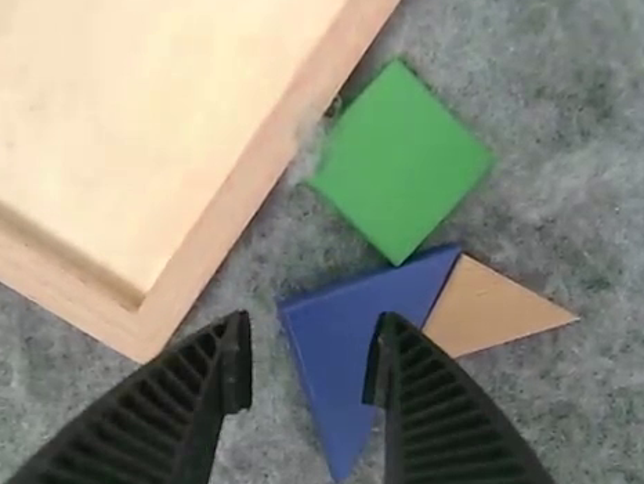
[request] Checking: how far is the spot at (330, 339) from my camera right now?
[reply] Roughly 0.154 m from the viewpoint.
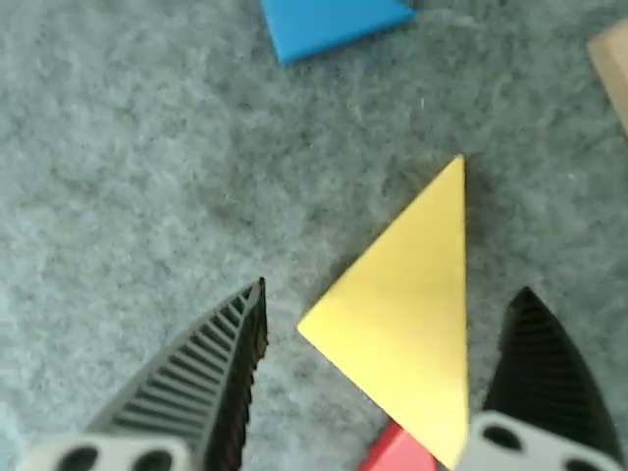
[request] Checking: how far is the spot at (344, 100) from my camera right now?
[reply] Roughly 0.124 m from the viewpoint.
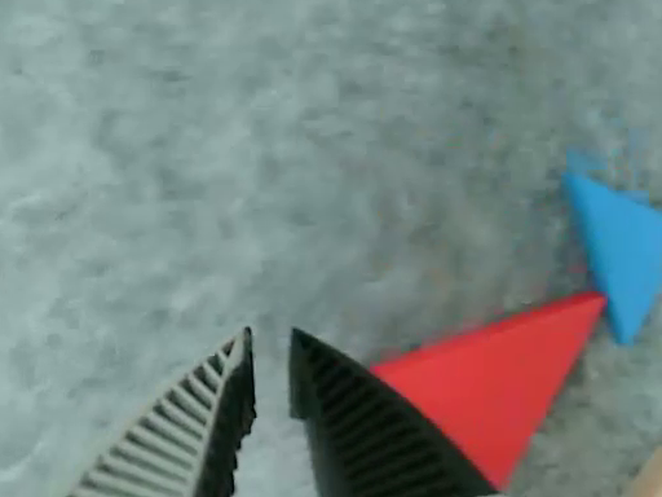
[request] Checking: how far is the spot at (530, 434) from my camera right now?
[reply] Roughly 0.158 m from the viewpoint.
